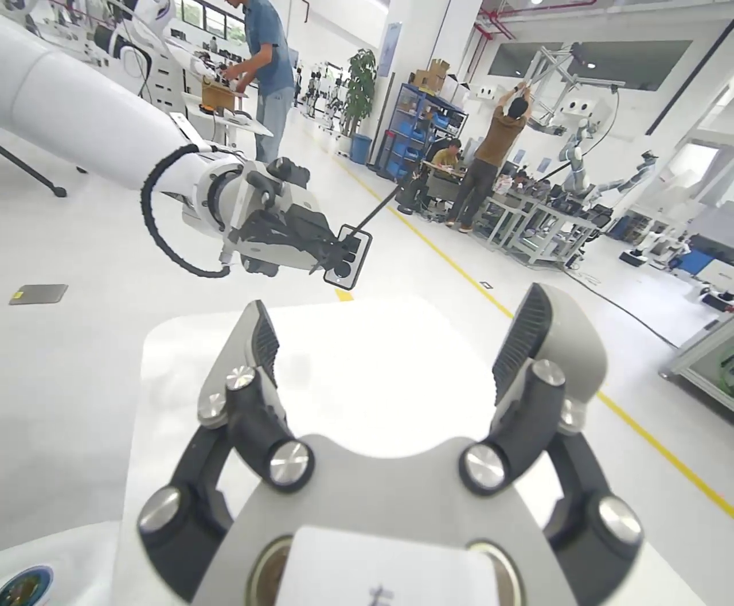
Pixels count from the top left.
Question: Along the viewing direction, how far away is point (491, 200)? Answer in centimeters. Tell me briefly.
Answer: I'd say 360 cm.

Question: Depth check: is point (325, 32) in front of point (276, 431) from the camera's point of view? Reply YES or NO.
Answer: NO

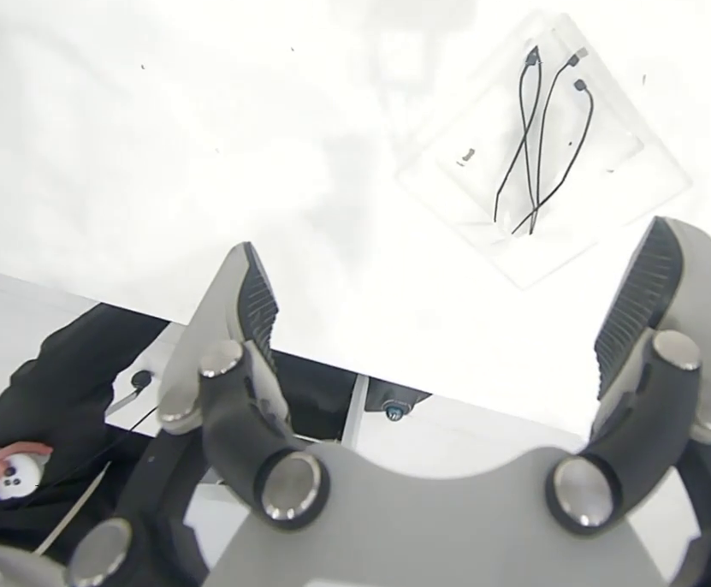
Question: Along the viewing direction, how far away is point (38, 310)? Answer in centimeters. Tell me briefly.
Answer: I'd say 163 cm.

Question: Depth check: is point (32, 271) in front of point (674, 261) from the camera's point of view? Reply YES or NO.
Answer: NO

